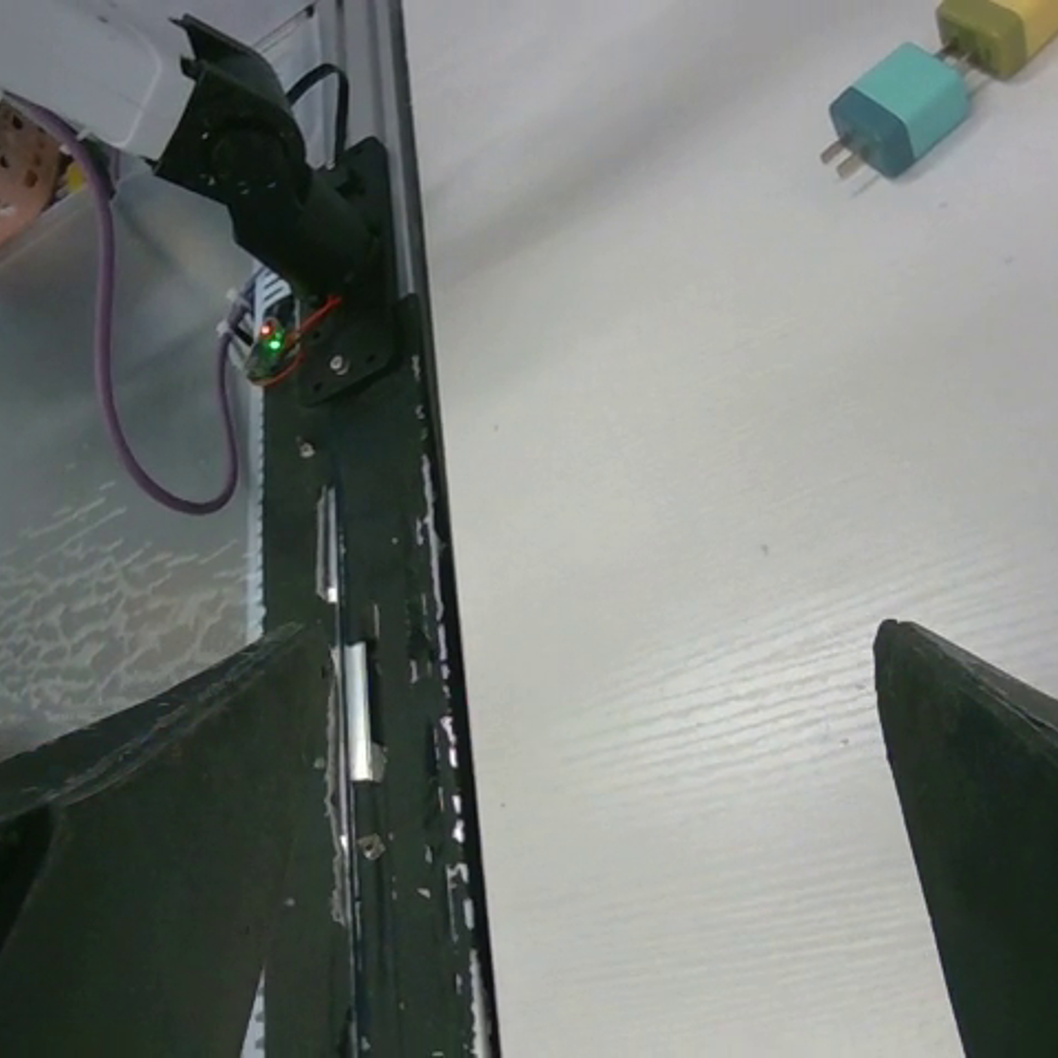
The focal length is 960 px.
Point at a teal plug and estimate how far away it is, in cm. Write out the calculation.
Location: (904, 104)
Edges: (859, 78), (924, 153)
Size in the image = √((924 − 859)² + (153 − 78)²) = 99 px
Physical size ≈ 4.4 cm
Distance from the camera = focal length × physical size ÷ size in the image = 960 × 4.4 ÷ 99 = 42.7 cm
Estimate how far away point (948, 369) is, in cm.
38.3
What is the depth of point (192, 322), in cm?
66.4
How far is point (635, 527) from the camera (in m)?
0.427
